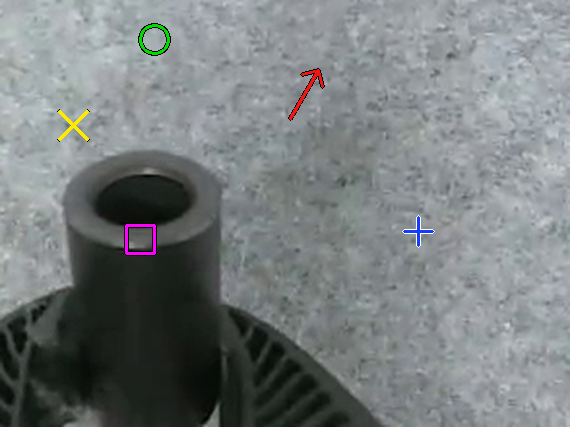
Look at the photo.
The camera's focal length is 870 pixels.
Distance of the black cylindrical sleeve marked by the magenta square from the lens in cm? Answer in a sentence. The camera sees the black cylindrical sleeve marked by the magenta square at a depth of 10.6 cm.
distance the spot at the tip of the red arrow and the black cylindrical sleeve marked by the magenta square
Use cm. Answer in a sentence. distance from the spot at the tip of the red arrow to the black cylindrical sleeve marked by the magenta square is roughly 17.7 cm
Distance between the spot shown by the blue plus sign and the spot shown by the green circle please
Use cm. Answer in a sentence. Between the spot shown by the blue plus sign and the spot shown by the green circle, the distance is 10.1 cm.
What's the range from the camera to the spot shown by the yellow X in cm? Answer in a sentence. From the viewpoint of this photo, the spot shown by the yellow X is 26.1 cm away.
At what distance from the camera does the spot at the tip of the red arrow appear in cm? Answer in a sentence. The z-distance from the camera to the spot at the tip of the red arrow is 27.5 cm.
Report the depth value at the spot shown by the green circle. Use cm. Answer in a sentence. Looking through the camera, the spot shown by the green circle is about 27.4 cm away.
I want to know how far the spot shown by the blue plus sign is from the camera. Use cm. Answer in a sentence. The spot shown by the blue plus sign appears at a camera distance of 25.8 cm.
